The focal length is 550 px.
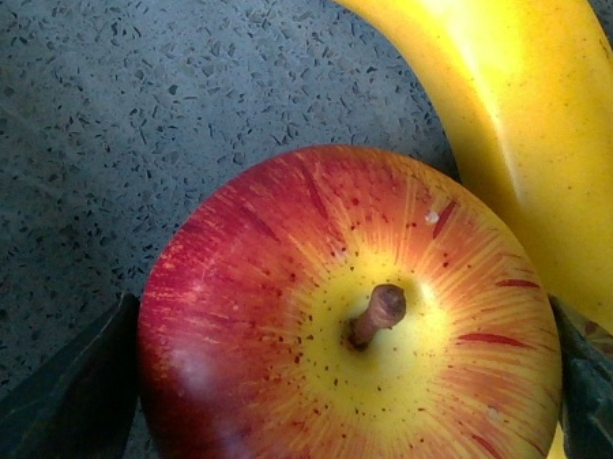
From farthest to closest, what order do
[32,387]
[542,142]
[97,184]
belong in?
[97,184], [542,142], [32,387]

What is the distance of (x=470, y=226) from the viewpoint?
0.085m

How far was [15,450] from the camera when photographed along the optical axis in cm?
6.3

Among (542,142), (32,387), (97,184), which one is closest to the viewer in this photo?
(32,387)

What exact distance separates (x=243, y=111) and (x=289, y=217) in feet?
0.239

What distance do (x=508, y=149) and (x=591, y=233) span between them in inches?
0.95

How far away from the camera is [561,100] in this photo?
0.115 meters

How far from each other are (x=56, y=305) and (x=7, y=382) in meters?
0.021

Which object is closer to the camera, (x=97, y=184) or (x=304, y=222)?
(x=304, y=222)

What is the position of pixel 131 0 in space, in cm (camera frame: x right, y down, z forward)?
(-4.9, -6.4, 14.6)

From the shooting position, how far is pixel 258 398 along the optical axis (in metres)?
0.075

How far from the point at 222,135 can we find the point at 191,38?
29 mm

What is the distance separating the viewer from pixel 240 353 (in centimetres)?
7.6

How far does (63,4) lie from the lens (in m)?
0.144

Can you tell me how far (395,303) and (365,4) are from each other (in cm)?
8.8

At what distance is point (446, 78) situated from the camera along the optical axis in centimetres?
12.7

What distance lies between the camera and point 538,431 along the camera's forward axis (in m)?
0.081

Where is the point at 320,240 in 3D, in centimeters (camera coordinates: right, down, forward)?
(0.2, 0.2, 8.0)

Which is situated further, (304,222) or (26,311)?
(26,311)

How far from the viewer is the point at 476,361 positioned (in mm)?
79

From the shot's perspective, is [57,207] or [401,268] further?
[57,207]

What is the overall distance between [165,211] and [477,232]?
83mm

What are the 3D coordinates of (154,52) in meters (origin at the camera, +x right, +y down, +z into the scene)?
(-0.042, -0.048, 0.145)
